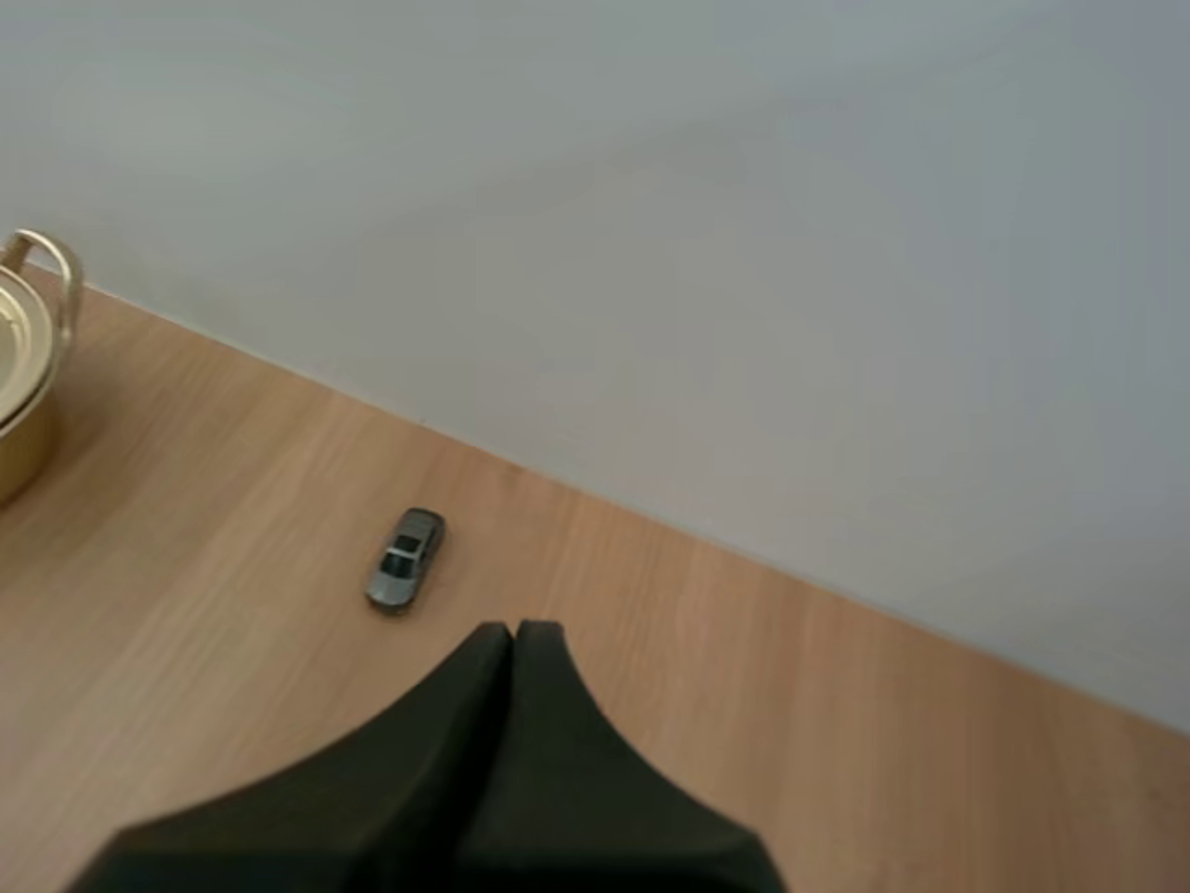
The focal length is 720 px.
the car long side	2.5 in
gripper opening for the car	1.0 in
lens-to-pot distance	15.0 in
